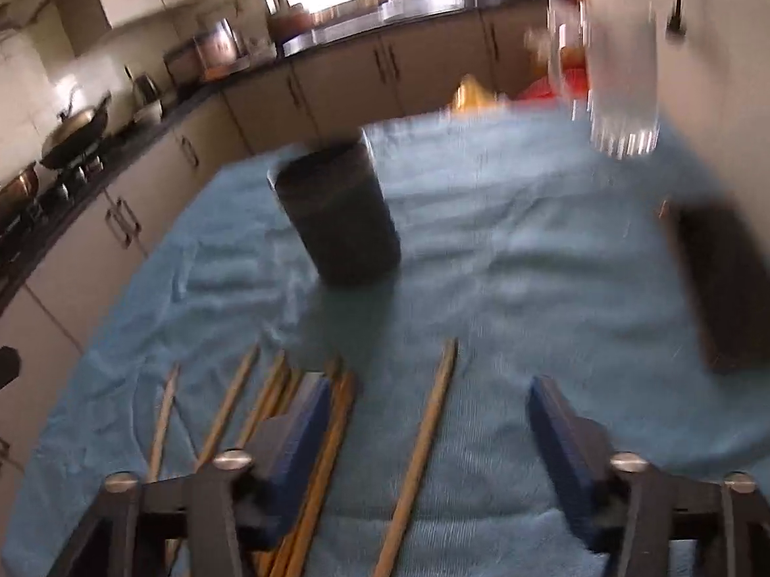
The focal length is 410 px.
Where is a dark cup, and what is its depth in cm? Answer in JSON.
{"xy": [339, 222], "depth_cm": 28.9}
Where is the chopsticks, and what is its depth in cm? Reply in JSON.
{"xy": [270, 397], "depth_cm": 26.3}
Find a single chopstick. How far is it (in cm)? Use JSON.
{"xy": [419, 452], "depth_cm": 21.4}
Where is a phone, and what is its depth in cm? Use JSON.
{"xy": [738, 288], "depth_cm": 22.3}
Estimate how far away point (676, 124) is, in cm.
60.5
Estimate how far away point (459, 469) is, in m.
0.203
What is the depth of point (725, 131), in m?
0.436
